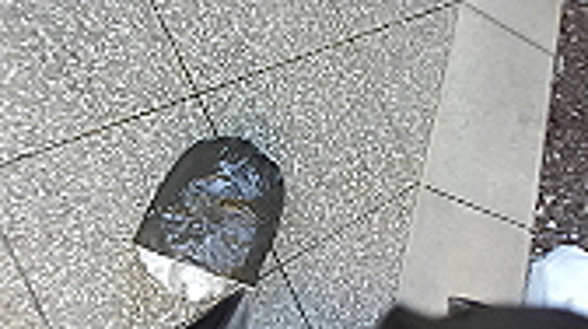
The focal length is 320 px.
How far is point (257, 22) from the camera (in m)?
1.03
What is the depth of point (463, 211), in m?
1.26
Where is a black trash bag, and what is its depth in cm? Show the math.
Location: (208, 225)
Endpoints: (193, 264), (246, 142)
Size in the image = √((246 − 193)² + (264 − 142)²) = 133 px
Actual size ≈ 32.9 cm
Distance from the camera = focal length × actual size ÷ size in the image = 320 × 32.9 ÷ 133 = 79.2 cm
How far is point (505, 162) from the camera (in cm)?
136.6
